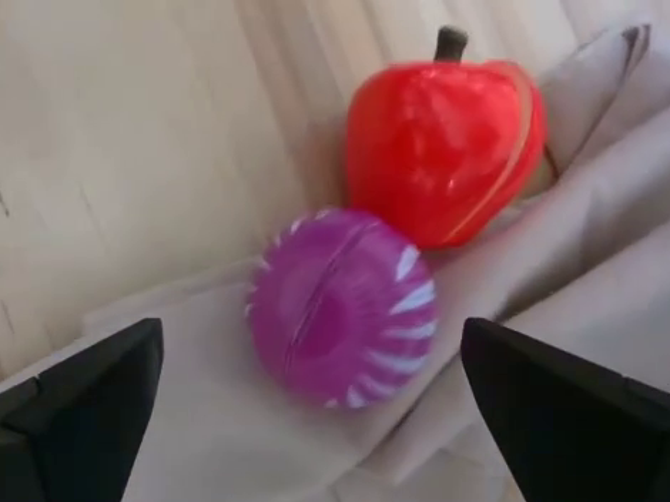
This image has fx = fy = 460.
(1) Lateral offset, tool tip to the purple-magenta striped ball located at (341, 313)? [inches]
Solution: 0.2 inches to the right.
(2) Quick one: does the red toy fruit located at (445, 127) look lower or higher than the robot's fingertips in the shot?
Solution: Higher.
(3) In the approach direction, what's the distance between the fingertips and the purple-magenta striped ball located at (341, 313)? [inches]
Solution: 0.4 inches.
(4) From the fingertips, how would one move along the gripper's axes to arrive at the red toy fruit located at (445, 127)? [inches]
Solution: 1.4 inches to the right, 1.7 inches up, 1.5 inches forward.
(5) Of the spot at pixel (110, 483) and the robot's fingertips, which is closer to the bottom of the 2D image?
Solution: The spot at pixel (110, 483).
